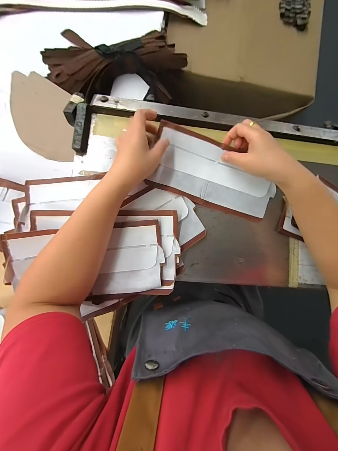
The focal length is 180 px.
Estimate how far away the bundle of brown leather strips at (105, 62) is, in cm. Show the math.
Edge pixels: (42, 61), (187, 64)
True span ≈ 35.1 cm
Span in the image = √((187 − 42)² + (64 − 61)²) = 145 px
Distance from the camera = focal length × true span ÷ span in the image = 180 × 35.1 ÷ 145 = 43.6 cm
